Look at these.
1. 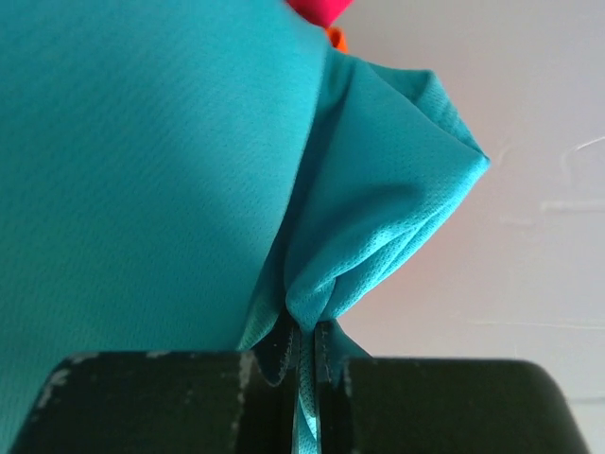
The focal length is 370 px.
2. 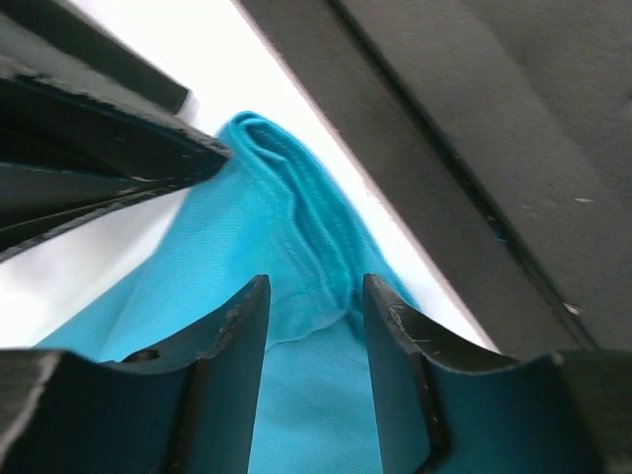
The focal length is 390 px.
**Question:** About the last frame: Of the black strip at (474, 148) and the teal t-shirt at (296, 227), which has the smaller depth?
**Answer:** The black strip

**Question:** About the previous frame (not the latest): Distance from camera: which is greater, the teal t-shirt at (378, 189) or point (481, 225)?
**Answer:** Point (481, 225)

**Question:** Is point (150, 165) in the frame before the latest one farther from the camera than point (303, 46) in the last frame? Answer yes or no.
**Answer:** No

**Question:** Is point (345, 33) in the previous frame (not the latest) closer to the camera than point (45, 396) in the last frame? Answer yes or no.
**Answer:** No

